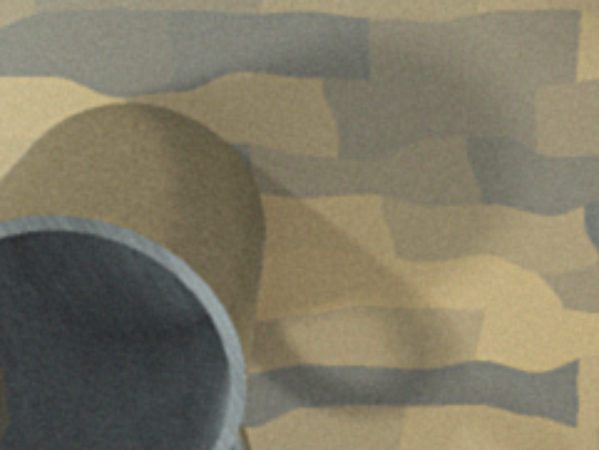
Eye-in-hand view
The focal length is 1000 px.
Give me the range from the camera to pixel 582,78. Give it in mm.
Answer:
250 mm
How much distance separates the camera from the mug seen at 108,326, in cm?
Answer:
28 cm
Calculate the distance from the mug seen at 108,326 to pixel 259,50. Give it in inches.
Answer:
3 in
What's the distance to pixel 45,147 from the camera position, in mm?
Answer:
231 mm
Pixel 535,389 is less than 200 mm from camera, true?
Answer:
No
